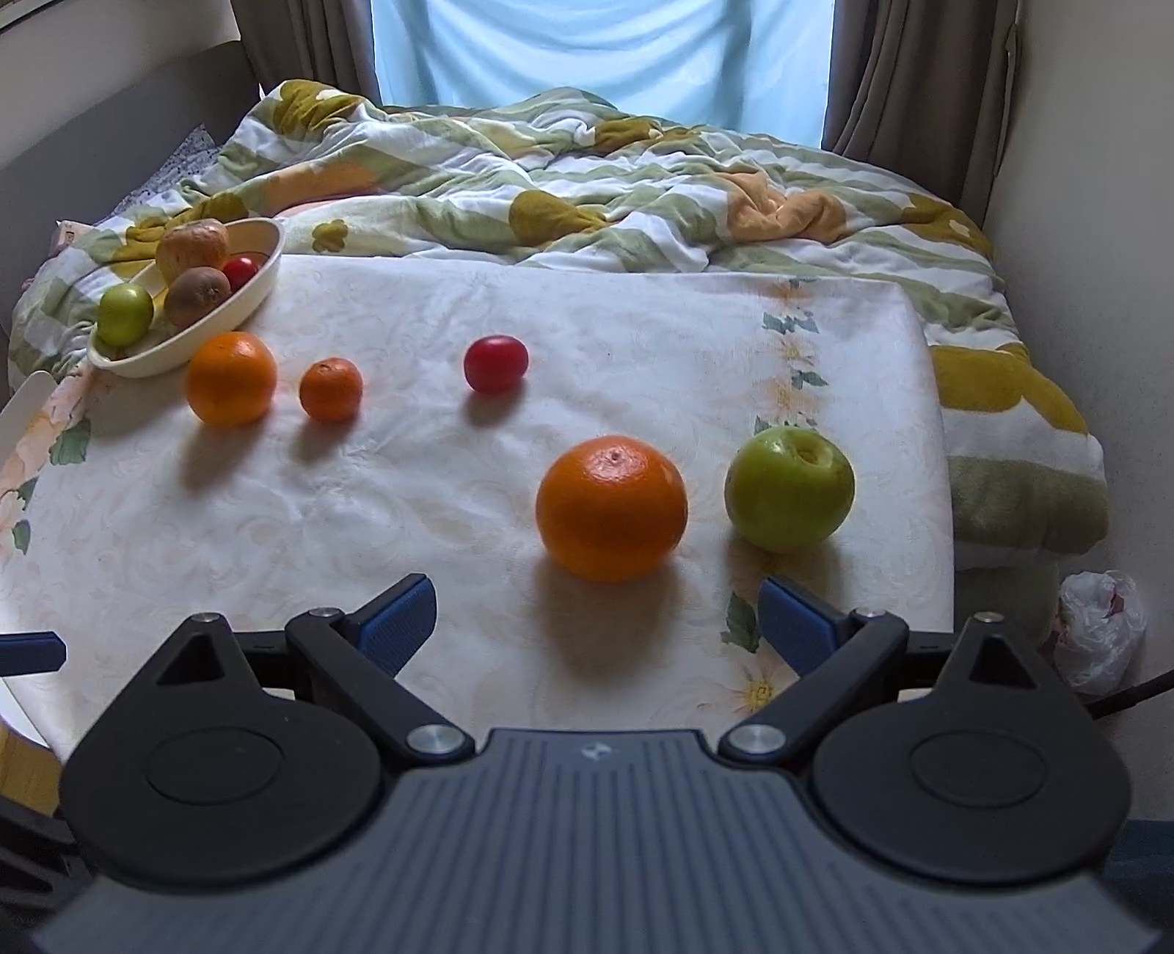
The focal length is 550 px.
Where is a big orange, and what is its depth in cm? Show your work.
Position in the image: (611, 507)
Opposite edges: (538, 531), (684, 487)
Size in pixels = √((684 − 538)² + (531 − 487)²) = 152 px
Actual size ≈ 5.7 cm
Distance = focal length × actual size ÷ size in pixels = 550 × 5.7 ÷ 152 = 20.6 cm
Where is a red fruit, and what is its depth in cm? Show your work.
Position in the image: (496, 362)
Opposite edges: (463, 366), (528, 366)
Size in pixels = 528 − 463 = 65 px
Actual size ≈ 3.3 cm
Distance = focal length × actual size ÷ size in pixels = 550 × 3.3 ÷ 65 = 27.9 cm
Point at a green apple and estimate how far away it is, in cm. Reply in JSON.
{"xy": [789, 489], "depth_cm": 19.0}
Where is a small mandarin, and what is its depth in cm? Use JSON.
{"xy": [331, 390], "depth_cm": 25.4}
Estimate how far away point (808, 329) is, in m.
0.313
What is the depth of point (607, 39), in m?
1.141
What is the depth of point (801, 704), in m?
0.063
